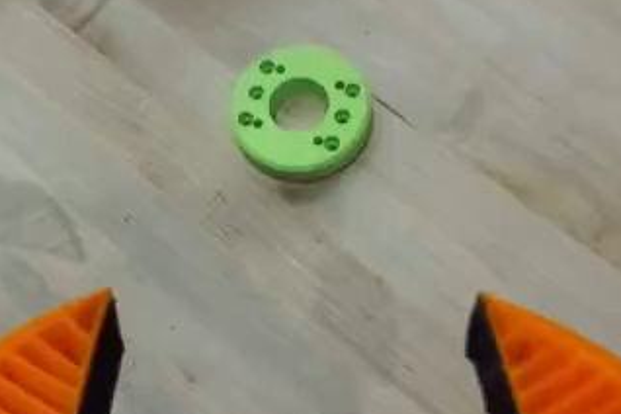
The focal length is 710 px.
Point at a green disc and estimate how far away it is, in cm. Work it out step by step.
Location: (297, 155)
Edge pixels: (231, 115), (372, 115)
Span in pixels = 372 - 231 = 141 px
Actual span ~ 8.8 cm
Depth = focal length * actual span / span in pixels = 710 * 8.8 / 141 = 44.3 cm
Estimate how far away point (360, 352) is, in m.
0.419
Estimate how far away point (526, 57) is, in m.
0.460
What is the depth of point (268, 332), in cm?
42.9
